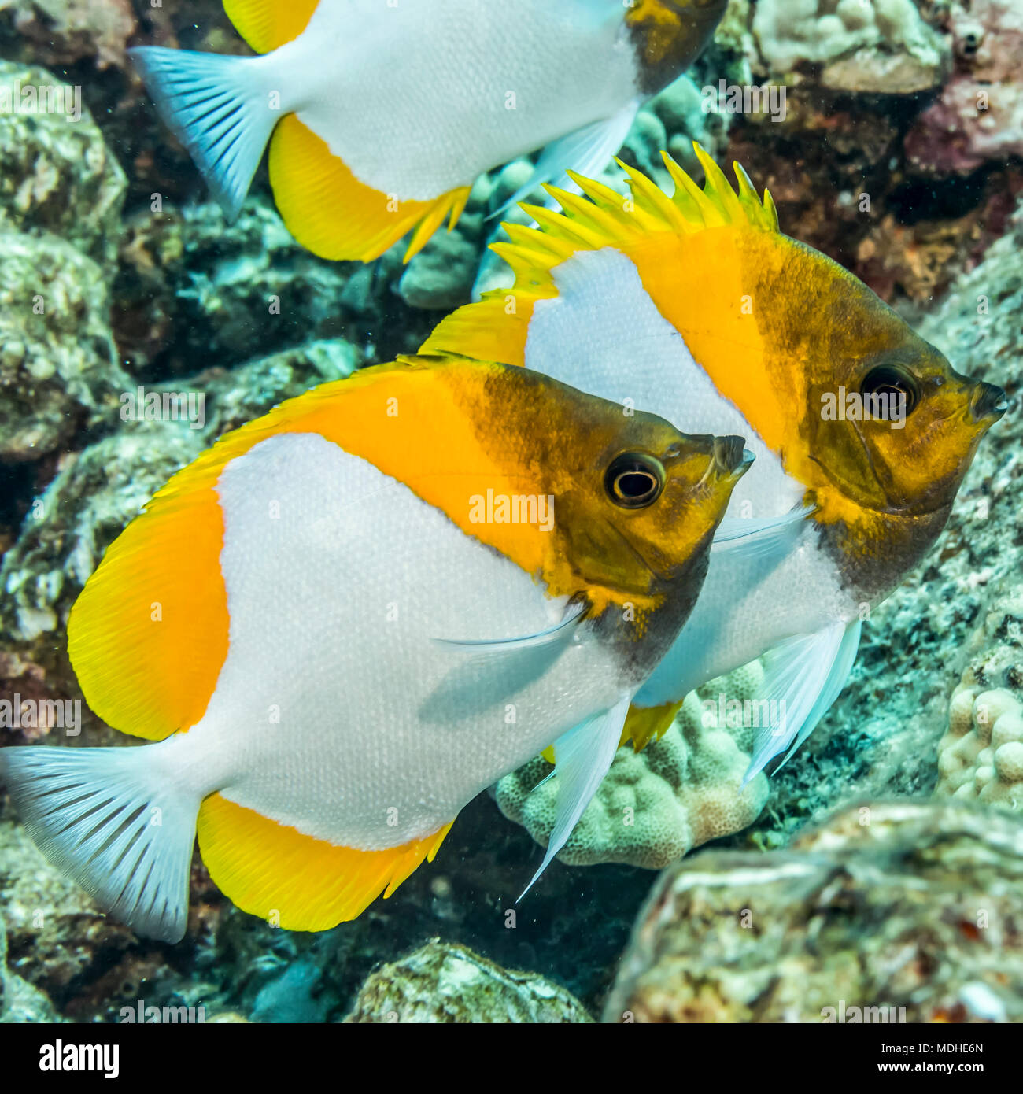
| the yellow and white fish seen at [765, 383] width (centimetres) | 8.6 |
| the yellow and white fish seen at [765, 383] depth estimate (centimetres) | 21.0 |
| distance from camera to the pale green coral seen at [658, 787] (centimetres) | 30.9 |
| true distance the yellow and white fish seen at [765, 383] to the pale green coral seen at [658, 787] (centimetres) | 13.0 |
